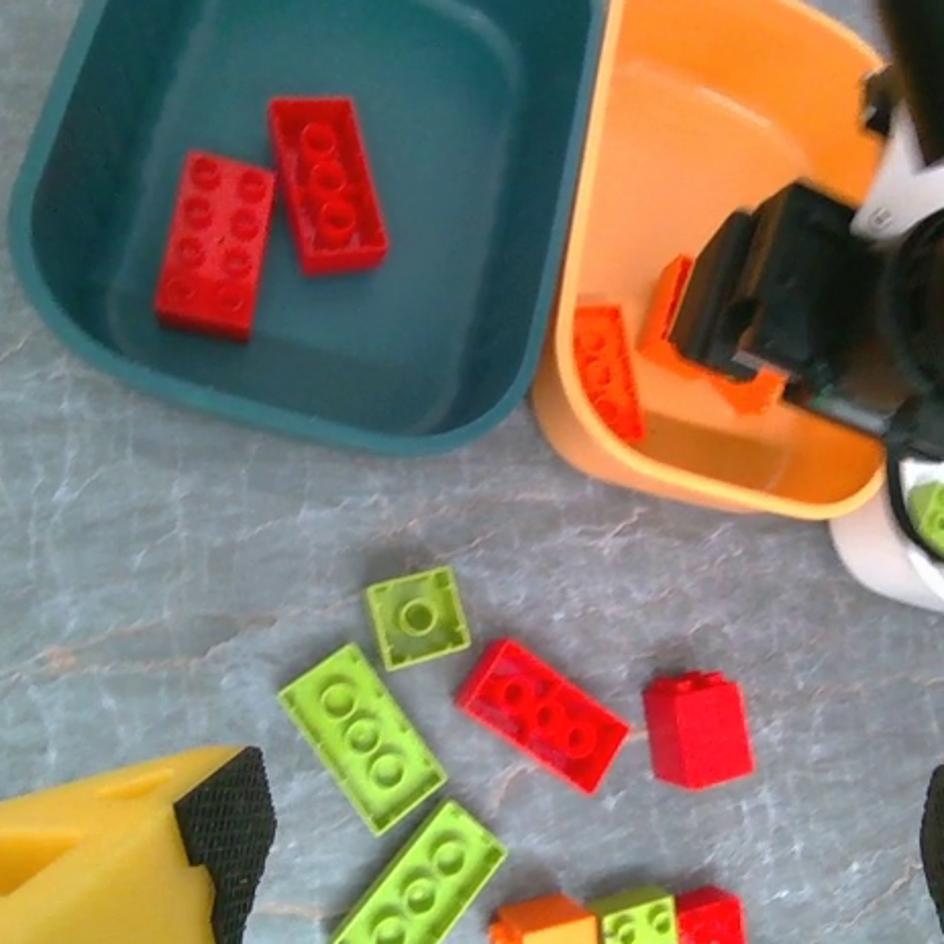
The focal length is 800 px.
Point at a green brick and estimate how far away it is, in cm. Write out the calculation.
Position in the image: (349, 718)
Opposite edges: (314, 667), (412, 807)
Size in pixels = sqrt((412 - 314)^2 + (807 - 667)^2) = 171 px
Actual size ≈ 6.4 cm
Distance = focal length * actual size / size in pixels = 800 * 6.4 / 171 = 29.9 cm
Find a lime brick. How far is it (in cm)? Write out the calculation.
Position in the image: (418, 616)
Opposite edges: (375, 629), (462, 606)
Size in pixels = sqrt((462 - 375)^2 + (629 - 606)^2) = 90 px
Actual size ≈ 3.3 cm
Distance = focal length * actual size / size in pixels = 800 * 3.3 / 90 = 29.3 cm
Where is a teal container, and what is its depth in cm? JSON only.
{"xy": [404, 357], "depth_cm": 33.2}
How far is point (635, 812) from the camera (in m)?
0.34
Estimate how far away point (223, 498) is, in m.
0.30
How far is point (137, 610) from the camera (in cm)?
28.1
